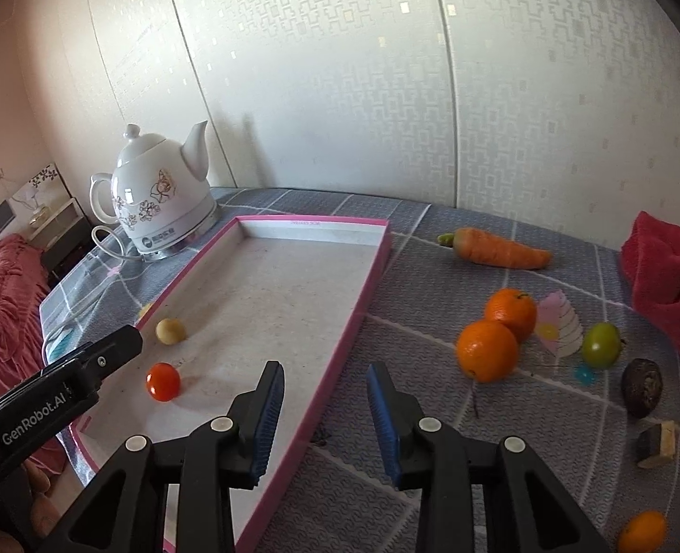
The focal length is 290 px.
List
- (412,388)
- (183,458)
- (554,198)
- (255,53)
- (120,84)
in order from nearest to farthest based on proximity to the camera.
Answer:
(183,458), (412,388), (554,198), (255,53), (120,84)

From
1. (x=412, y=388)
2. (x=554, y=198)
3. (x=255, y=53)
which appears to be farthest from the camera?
(x=255, y=53)

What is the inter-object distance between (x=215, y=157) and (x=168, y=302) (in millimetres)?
345

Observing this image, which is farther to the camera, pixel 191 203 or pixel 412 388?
pixel 191 203

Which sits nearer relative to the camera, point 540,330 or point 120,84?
point 540,330

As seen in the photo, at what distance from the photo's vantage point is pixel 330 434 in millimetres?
159

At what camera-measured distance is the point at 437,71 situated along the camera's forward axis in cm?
22.9

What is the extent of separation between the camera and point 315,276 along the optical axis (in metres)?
0.265

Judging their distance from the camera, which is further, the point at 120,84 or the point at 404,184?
the point at 120,84

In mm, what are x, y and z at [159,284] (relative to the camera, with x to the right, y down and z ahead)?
(-222, 8, 310)

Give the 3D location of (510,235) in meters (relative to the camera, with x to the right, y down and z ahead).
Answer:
(0.176, -0.044, 0.263)

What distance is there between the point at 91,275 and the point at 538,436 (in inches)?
24.21

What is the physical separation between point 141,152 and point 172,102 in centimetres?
22.0

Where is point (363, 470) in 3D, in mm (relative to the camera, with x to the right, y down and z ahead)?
(15, 109, 138)

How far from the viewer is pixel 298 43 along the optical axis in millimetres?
267

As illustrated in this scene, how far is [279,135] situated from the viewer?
38.2 centimetres

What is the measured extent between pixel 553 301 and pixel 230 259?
329mm

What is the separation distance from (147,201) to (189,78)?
0.253 meters

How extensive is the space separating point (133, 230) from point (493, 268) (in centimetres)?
43.7

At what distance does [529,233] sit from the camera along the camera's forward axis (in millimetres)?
262

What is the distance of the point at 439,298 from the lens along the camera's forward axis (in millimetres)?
224

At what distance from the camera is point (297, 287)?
10.18 inches

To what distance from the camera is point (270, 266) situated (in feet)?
0.950
